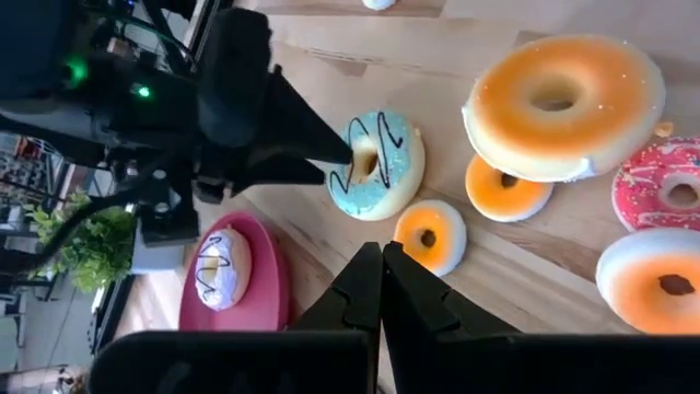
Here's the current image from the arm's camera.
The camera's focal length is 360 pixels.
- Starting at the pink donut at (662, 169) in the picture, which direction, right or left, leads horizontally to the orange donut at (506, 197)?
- left
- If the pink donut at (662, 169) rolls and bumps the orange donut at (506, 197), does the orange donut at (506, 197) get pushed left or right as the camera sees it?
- left
